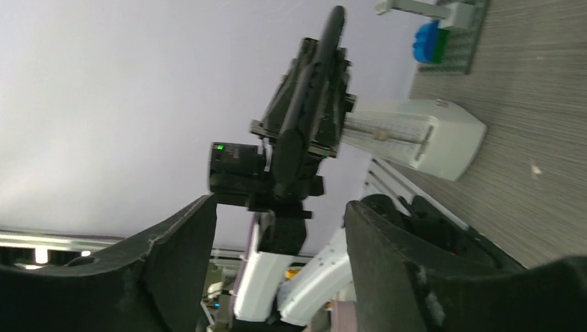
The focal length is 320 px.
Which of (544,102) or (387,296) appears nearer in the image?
(387,296)

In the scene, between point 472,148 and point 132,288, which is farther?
point 472,148

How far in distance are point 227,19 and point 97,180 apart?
1.451ft

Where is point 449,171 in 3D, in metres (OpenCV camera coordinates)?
(0.221, 0.008, 0.461)

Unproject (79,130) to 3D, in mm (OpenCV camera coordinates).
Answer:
(-442, -73, 653)

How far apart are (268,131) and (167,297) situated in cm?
19.0

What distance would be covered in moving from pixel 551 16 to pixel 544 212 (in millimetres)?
215

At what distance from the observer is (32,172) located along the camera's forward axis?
66.8 centimetres

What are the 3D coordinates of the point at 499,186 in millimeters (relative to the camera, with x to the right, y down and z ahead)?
(252, 25, 398)

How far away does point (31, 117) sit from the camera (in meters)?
0.631

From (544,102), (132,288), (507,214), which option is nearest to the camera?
(132,288)

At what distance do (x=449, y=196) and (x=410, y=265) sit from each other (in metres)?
0.461

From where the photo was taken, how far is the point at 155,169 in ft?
2.304

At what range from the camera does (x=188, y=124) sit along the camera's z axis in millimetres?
677

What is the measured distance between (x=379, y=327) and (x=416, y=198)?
493 mm

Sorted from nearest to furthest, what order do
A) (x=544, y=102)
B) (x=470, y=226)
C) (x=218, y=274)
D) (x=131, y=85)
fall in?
(x=544, y=102) < (x=470, y=226) < (x=131, y=85) < (x=218, y=274)

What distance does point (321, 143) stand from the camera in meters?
0.264

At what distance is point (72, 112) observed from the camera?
63.8cm

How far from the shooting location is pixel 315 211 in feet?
2.589

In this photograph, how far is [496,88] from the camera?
42.4cm

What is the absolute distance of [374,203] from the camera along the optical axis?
446mm

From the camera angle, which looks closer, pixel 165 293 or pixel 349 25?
pixel 165 293

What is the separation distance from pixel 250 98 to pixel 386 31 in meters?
0.308
